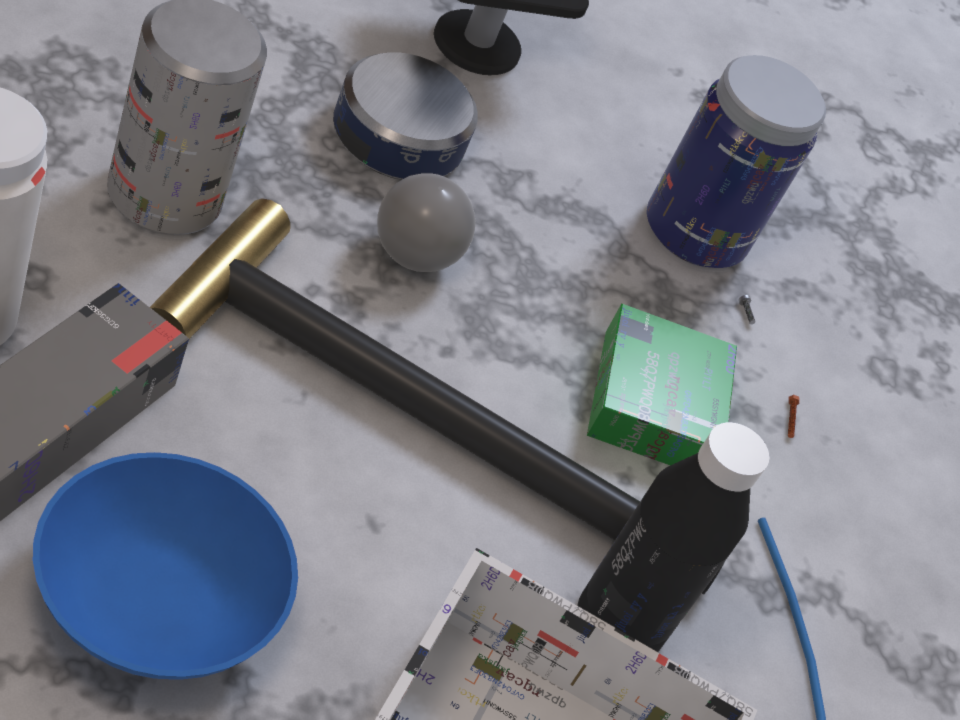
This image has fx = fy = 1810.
depth of the point at (x=374, y=295) (centimetres) = 103.3
the can at (x=404, y=115) depth from viewpoint (centimetres) = 108.7
the bolt at (x=792, y=415) range from camera (centimetres) = 107.0
the hammer at (x=378, y=366) camera depth (centimetres) = 96.8
farther from camera (the point at (x=822, y=142) vs the jar at (x=736, y=161)) = point at (x=822, y=142)
excess range of the point at (x=620, y=295) relative to the point at (x=127, y=619) (centimetres) = 25.4
the point at (x=779, y=158) depth estimate (centimetres) = 106.3
lens-to-point at (x=115, y=689) distance (centimetres) = 82.3
